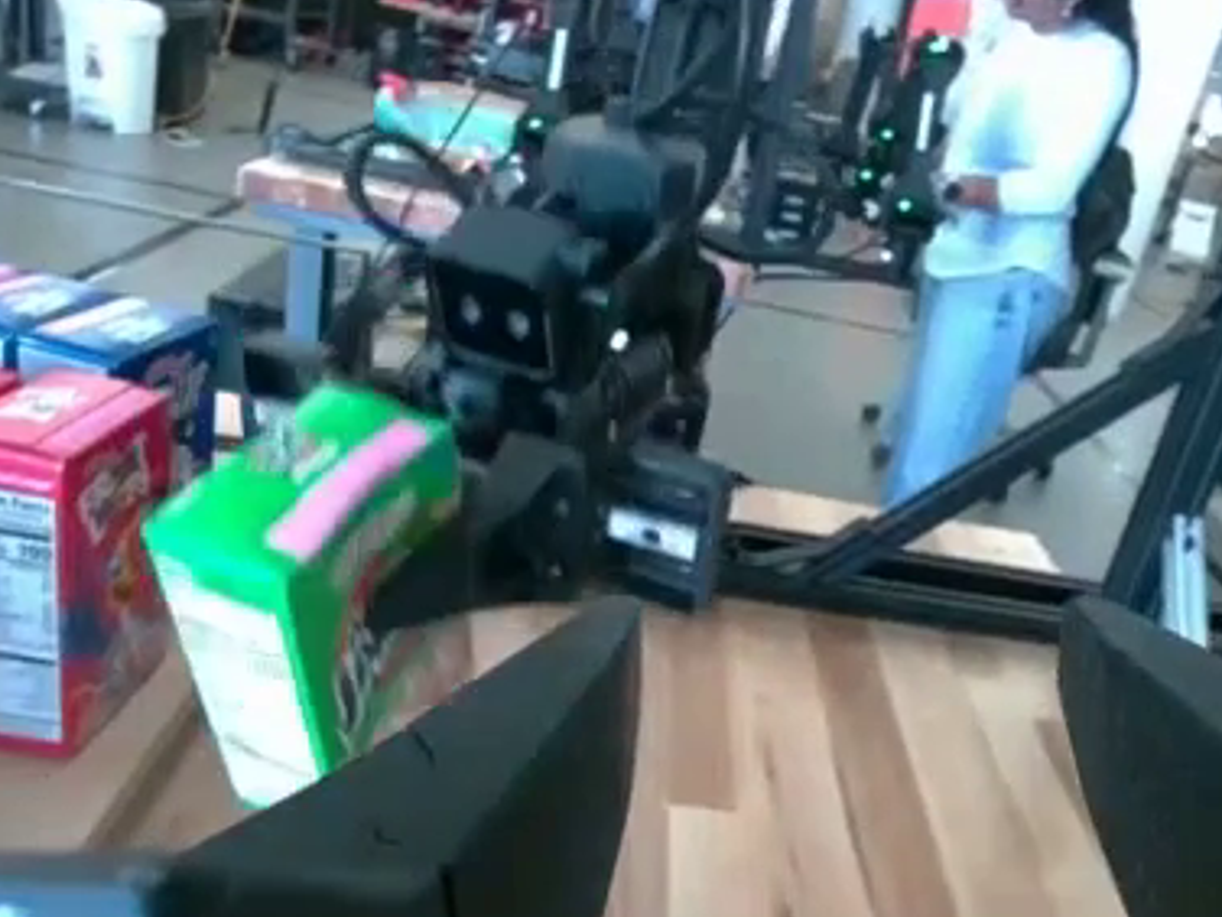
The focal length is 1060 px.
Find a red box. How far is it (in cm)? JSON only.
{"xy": [53, 460], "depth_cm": 33.5}
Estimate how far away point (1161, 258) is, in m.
4.412
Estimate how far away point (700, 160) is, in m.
0.412
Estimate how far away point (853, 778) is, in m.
0.545
